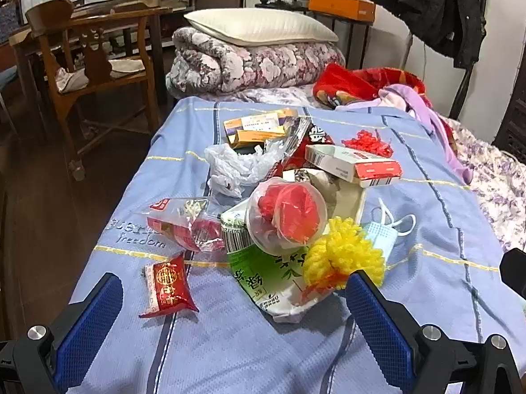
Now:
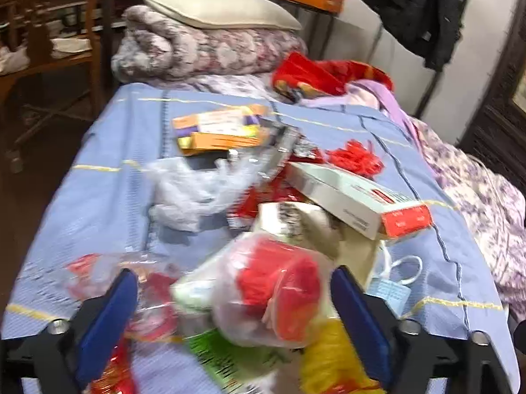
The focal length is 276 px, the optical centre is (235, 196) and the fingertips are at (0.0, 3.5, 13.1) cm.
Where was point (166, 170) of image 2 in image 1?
[218, 153]
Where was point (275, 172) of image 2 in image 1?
[294, 151]
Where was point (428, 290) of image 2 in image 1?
[422, 241]
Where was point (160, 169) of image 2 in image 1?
[214, 152]
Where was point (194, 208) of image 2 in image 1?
[237, 176]
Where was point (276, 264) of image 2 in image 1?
[279, 190]
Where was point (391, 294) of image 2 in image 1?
[380, 233]
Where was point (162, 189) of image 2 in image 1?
[215, 164]
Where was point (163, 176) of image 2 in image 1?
[216, 156]
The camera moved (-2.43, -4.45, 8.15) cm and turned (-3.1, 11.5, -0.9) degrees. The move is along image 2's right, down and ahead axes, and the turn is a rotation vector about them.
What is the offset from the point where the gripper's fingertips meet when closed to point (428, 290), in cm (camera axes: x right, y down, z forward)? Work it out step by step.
Match in image 1: (422, 241)
Lens distortion: too large to triangulate
Estimated depth ≈ 18.8 cm
Right of the camera ≈ 17.0 cm
Down from the camera ≈ 8.2 cm
Offset = (right, down, depth) - fingertips = (17.0, 8.2, 18.8) - (0.0, 3.5, 13.1) = (17.0, 4.7, 5.7) cm
Between the fingers? no
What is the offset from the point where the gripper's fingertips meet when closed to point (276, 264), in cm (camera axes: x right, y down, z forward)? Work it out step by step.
Match in image 1: (279, 190)
Lens distortion: small
Corrected for the turn = (279, 190) rotated by (3.1, -11.5, 0.9) degrees = (223, 175)
Parallax in y = 175 - 264 = -89 px
Pixels from centre = 175 - 196 = -21 px
Depth = (focal length × move down - pixels from centre × move ahead) / parallax = (276 × (-4.45) - (-21) × 8.15) / (-89) = (-1228.2 - (-171.15)) / (-89) = -1057.05 / (-89) = 11.9 cm
Right of the camera = (x - centre x) × depth / focal length = (276 - 235) × 11.9 / 276 = 1.8 cm
Down from the camera = (y - centre y) × depth / focal length = (264 - 196) × 11.9 / 276 = 2.9 cm
Offset = (right, down, depth) - fingertips = (1.8, 2.9, 11.9) - (0.0, 3.5, 13.1) = (1.8, -0.6, -1.2) cm
Between the fingers? yes
